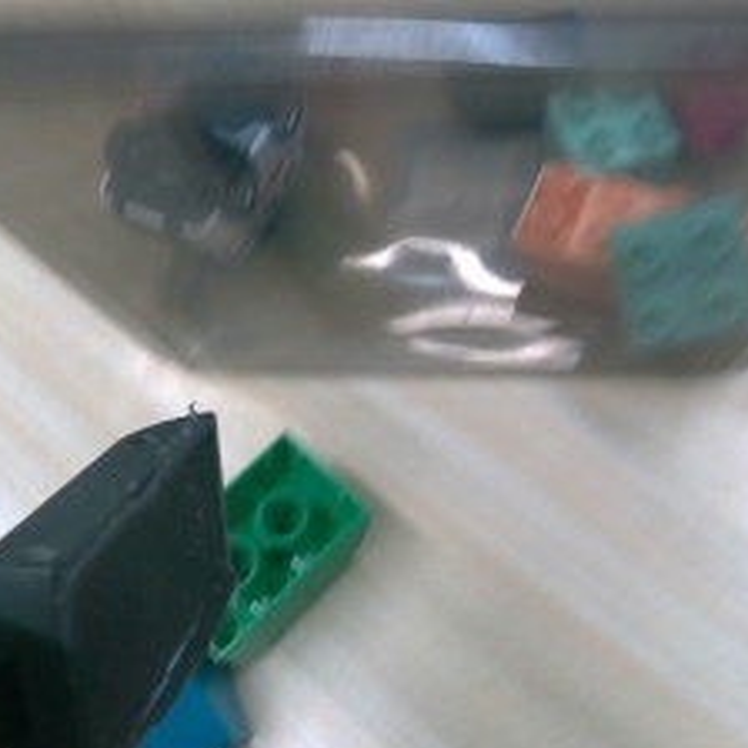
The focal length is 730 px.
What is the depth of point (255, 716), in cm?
18.0
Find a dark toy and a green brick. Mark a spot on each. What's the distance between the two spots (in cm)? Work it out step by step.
Dark toy: pixel (198, 161), depth: about 11.9 cm
Green brick: pixel (285, 559), depth: about 17.9 cm
Difference across the image: about 7.8 cm
Depth difference = 17.9 - 11.9 = 6.0 cm
Distance = sqrt(difference across the image^2 + depth difference^2) = sqrt(7.8^2 + 6.0^2) = 9.8 cm
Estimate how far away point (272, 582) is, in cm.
17.7
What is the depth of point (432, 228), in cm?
13.9
